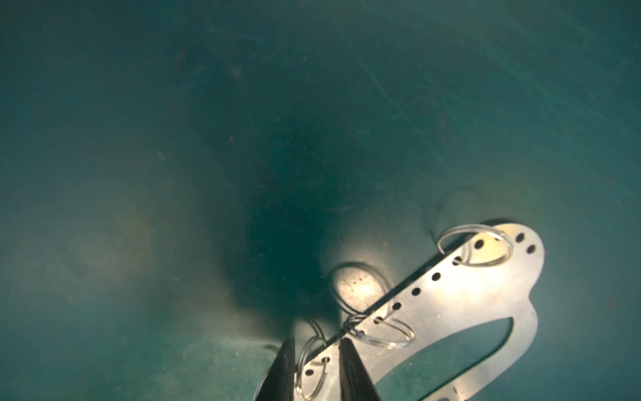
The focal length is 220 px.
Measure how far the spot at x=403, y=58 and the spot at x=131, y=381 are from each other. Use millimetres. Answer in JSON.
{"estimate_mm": 160}
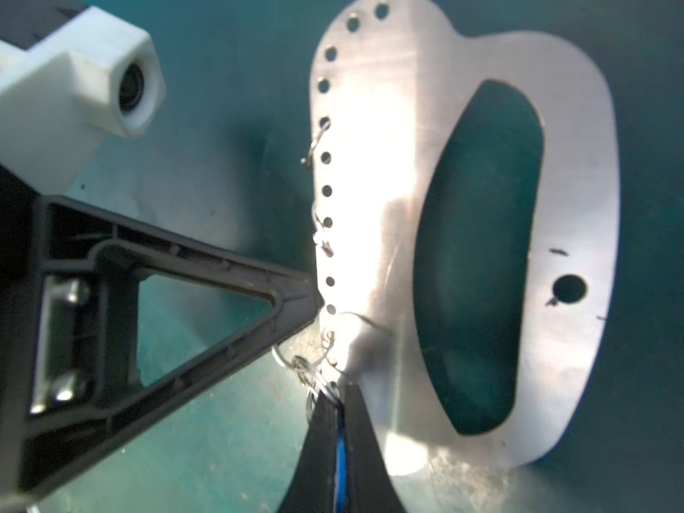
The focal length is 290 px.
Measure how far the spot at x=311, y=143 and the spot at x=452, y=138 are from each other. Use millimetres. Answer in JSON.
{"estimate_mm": 55}
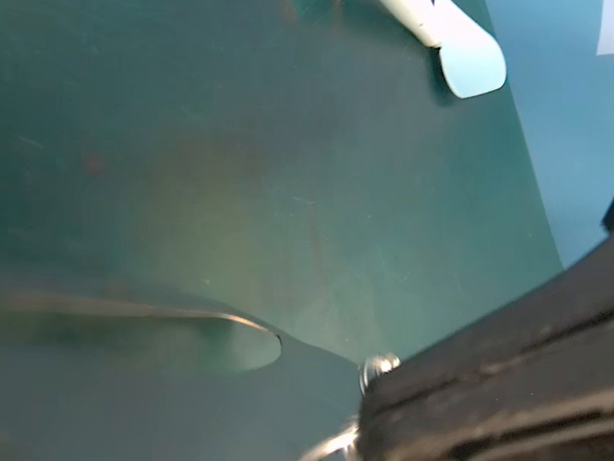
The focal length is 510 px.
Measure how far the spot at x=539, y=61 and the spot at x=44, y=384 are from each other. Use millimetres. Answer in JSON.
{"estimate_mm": 545}
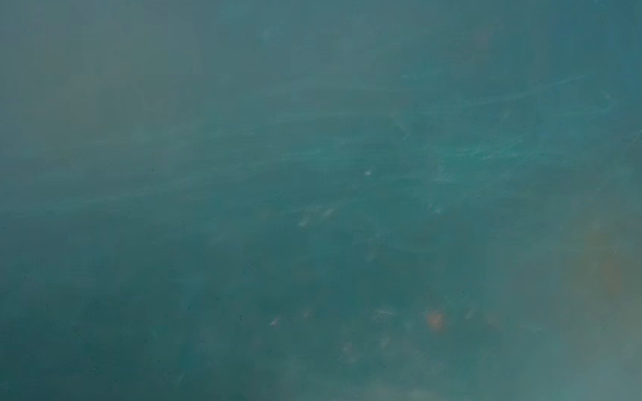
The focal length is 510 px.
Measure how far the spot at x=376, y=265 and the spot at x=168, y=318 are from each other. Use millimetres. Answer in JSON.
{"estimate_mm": 68}
